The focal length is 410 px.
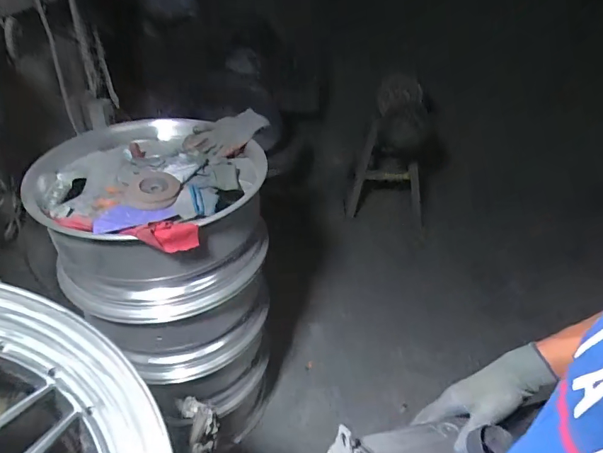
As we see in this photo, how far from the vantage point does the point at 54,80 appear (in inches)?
39.36

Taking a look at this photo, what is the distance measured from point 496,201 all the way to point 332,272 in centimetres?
82.3

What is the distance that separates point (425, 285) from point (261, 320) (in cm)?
112.1

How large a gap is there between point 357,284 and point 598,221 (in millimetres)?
1111

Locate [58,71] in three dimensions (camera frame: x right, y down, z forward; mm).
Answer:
(-602, -383, 1007)

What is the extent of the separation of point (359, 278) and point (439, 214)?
491mm

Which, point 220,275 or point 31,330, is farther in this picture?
point 220,275

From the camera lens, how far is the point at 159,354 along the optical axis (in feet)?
3.047

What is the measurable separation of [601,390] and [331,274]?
1745 millimetres

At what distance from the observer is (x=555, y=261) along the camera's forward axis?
1802mm

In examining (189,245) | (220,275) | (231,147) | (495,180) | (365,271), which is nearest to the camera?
(189,245)

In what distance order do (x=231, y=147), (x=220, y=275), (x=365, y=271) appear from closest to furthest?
(x=220, y=275) → (x=231, y=147) → (x=365, y=271)

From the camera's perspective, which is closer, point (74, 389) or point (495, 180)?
point (74, 389)

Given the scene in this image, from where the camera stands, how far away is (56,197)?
867 mm

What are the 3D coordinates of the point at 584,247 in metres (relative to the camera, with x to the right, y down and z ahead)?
(1.232, 0.091, 1.767)

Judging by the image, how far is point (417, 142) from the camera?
1.660 m

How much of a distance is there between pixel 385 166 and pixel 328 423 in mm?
1062

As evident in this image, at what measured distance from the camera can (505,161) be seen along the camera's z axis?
172.3 cm

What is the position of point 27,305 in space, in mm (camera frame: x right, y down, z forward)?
(-322, 93, 478)

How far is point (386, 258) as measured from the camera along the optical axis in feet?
6.514

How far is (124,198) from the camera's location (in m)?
0.783

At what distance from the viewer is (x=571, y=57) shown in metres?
1.304
